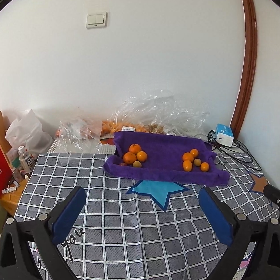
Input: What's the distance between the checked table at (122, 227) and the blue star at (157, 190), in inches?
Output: Around 5.7 in.
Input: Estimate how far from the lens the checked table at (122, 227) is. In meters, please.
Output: Around 0.245 m.
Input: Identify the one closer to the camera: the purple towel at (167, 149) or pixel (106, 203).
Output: Pixel (106, 203).
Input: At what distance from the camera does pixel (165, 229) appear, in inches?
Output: Around 9.8 in.
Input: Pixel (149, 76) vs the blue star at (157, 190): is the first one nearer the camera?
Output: No.
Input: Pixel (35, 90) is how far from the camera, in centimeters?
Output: Around 52.2 cm.
